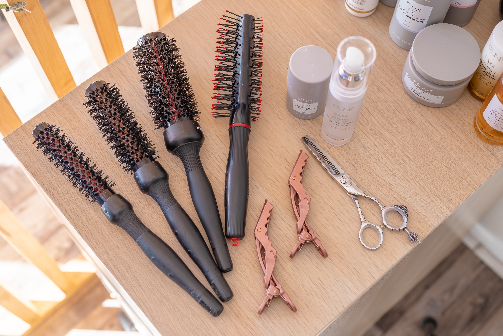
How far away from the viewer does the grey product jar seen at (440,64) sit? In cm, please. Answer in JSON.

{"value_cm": 69.6}

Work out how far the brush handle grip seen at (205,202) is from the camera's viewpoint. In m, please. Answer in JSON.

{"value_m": 0.672}

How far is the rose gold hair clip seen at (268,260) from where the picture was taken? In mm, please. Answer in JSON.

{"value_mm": 663}

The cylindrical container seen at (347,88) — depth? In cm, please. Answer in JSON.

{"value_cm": 63.8}

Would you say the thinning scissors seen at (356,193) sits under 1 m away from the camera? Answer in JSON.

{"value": true}

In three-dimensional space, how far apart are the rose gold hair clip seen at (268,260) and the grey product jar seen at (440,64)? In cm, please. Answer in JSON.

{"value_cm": 27.3}

